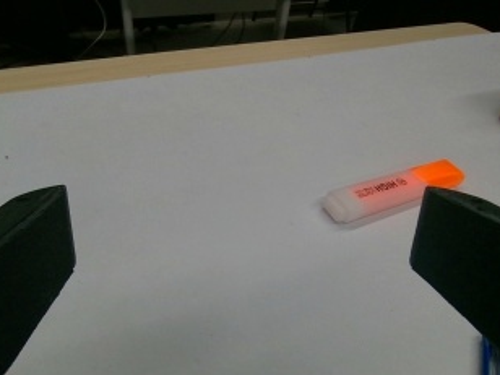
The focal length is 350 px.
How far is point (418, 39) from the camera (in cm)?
53.8
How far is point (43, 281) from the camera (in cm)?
7.7
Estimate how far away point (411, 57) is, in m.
0.449
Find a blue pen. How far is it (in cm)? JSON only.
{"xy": [499, 372], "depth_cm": 17.8}
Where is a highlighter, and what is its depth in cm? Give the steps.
Pixel: (380, 193)
Edge pixels: (388, 173), (397, 204)
Size in pixels = √((397 - 388)² + (204 - 173)²) = 32 px
Physical size ≈ 2.5 cm
Distance = focal length · physical size / size in pixels = 350 · 2.5 / 32 = 27.3 cm
